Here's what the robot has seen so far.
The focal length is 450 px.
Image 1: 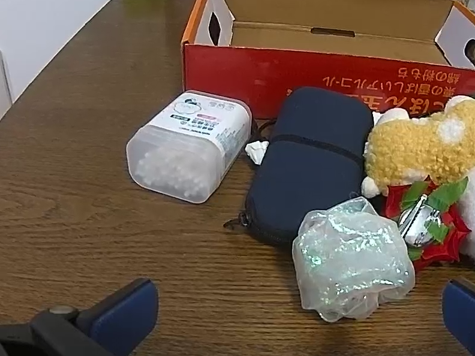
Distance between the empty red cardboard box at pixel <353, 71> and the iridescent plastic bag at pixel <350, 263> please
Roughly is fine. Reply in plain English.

I get 196 millimeters.

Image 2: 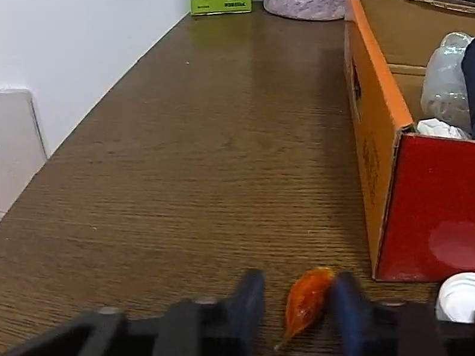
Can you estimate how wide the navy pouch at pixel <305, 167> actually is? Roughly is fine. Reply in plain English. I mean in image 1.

Something like 67 millimeters.

